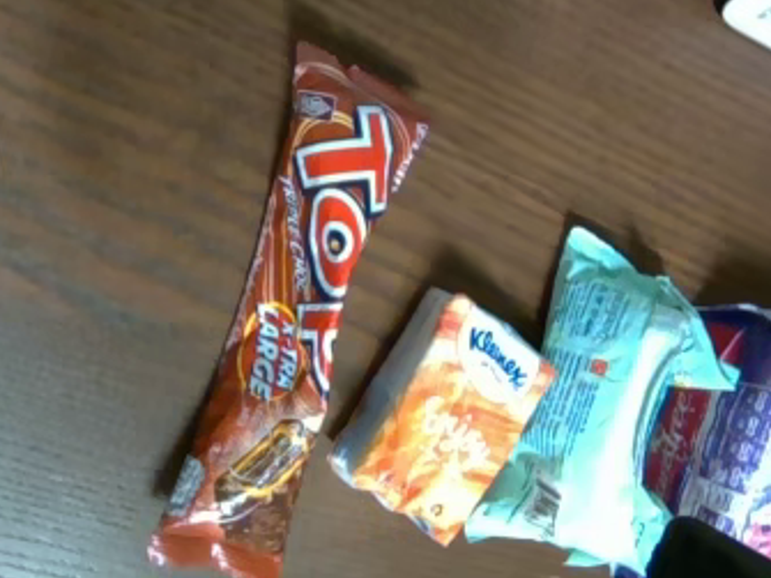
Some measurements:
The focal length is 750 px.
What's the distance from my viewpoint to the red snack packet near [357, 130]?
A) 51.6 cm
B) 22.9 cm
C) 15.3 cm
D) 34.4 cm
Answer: B
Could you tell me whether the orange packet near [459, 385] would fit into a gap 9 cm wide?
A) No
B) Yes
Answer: B
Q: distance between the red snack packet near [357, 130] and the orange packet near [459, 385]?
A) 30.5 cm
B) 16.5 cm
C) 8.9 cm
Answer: C
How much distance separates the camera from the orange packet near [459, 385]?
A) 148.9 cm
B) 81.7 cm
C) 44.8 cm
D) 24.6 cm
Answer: D
